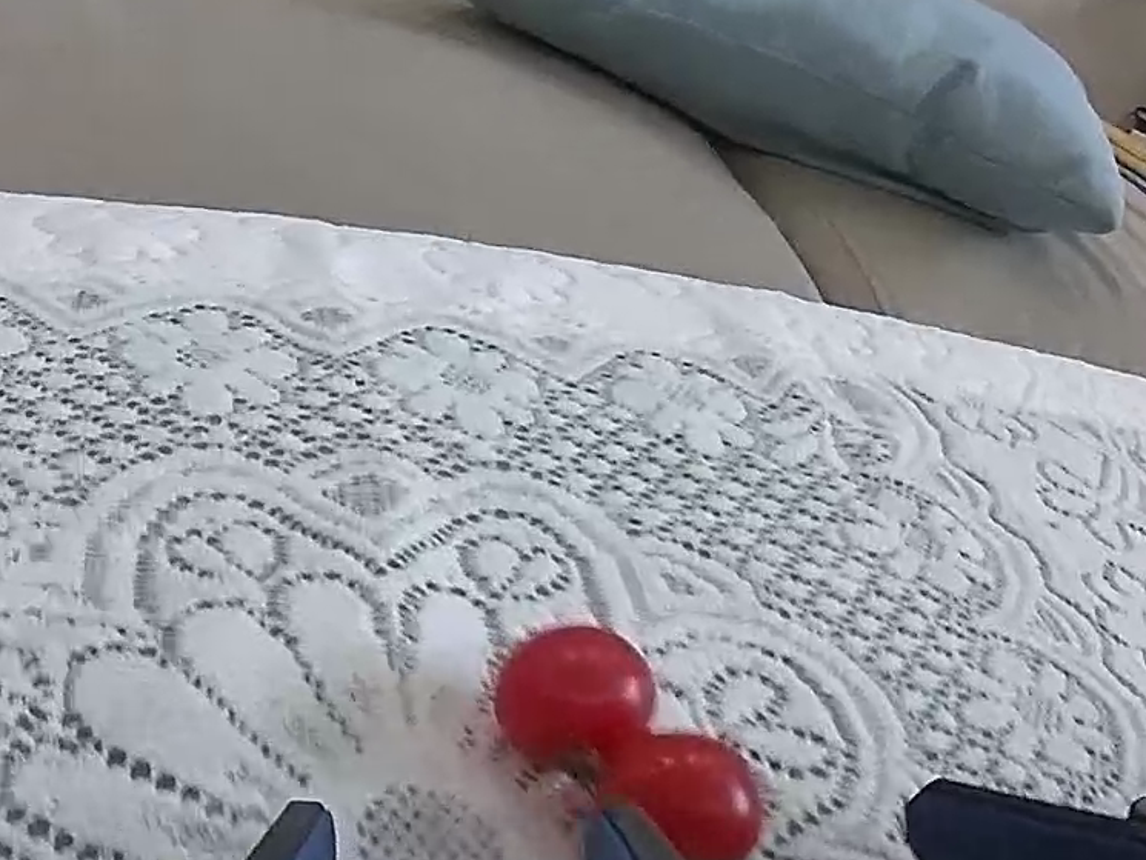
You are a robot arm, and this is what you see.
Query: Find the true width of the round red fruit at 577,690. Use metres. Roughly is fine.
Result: 0.03 metres
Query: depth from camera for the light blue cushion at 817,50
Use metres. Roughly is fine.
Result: 0.60 metres
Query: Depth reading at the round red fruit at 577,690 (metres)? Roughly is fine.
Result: 0.21 metres
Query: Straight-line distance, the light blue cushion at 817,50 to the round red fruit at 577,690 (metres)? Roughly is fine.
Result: 0.54 metres
